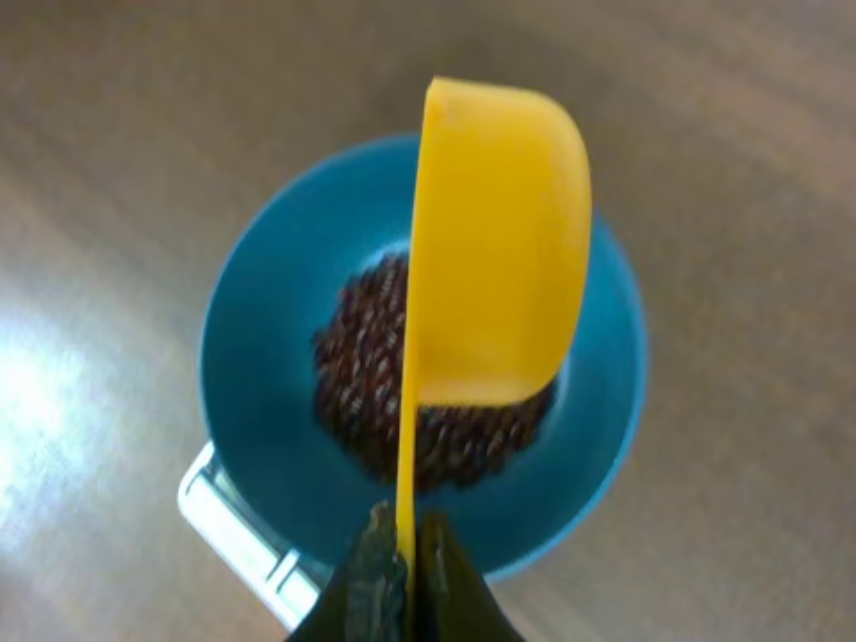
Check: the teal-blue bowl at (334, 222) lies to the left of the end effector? yep
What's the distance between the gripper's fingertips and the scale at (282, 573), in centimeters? Close to 23.3 centimeters.
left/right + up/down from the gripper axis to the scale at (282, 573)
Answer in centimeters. Move the gripper 6.9 centimeters to the left and 17.1 centimeters down.
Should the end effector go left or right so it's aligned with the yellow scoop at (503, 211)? Right, that's it.
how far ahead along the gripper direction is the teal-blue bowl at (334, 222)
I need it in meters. Close to 0.187 meters.
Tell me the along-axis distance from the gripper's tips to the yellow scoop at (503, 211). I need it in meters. About 0.029 meters.
